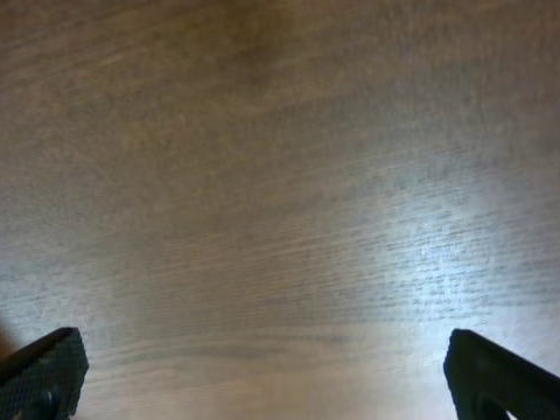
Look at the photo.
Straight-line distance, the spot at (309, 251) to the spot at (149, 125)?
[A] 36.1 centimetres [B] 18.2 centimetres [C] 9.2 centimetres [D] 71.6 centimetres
C
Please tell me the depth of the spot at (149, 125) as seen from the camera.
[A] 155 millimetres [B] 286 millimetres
A
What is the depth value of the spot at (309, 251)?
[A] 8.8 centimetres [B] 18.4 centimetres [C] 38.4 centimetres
B
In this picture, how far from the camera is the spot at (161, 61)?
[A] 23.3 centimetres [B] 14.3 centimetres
B
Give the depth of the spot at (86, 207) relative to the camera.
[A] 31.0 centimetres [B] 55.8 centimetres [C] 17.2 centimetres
C
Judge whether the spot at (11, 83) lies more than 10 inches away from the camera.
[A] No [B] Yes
A
